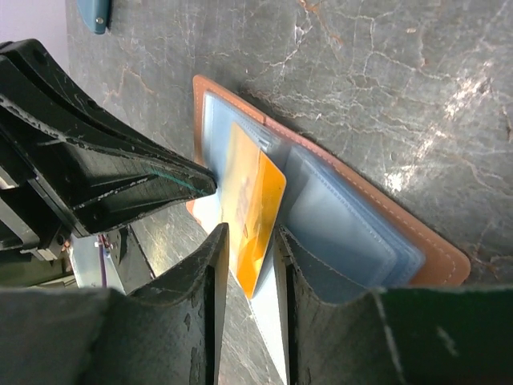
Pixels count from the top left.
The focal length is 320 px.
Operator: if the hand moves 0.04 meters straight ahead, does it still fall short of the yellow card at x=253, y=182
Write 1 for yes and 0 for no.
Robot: 0
